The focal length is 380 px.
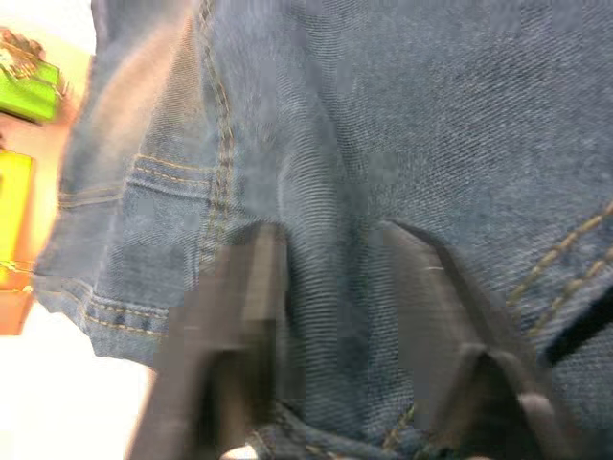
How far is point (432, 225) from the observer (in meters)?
0.092

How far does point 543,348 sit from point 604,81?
0.056m

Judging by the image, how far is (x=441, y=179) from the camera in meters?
0.094

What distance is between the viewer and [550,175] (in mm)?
79

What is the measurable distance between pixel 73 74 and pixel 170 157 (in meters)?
0.233

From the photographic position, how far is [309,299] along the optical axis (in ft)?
0.297

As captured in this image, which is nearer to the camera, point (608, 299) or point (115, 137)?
point (608, 299)

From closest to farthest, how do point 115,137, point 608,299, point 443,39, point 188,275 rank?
point 608,299 → point 443,39 → point 188,275 → point 115,137

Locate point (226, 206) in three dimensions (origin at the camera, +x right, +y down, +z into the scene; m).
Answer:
(-0.026, -0.007, 0.126)

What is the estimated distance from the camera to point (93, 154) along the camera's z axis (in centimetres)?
23.4

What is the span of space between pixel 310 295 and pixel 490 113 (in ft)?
0.201

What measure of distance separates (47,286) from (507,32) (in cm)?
26.7

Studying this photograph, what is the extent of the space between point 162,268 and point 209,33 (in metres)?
0.096

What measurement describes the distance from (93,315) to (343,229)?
4.07 inches

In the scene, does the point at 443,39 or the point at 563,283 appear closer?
the point at 563,283

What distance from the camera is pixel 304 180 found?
0.341 ft

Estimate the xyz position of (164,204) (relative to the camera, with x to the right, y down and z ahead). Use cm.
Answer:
(-5.3, -0.9, 14.2)

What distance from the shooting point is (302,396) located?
0.274 feet

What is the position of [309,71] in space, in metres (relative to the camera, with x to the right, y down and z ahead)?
(0.001, -0.050, 0.122)

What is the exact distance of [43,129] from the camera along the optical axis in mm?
294

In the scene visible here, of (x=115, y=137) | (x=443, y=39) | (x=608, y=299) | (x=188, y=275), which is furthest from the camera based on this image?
(x=115, y=137)

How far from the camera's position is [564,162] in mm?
77

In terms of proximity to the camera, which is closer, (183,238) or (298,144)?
(298,144)
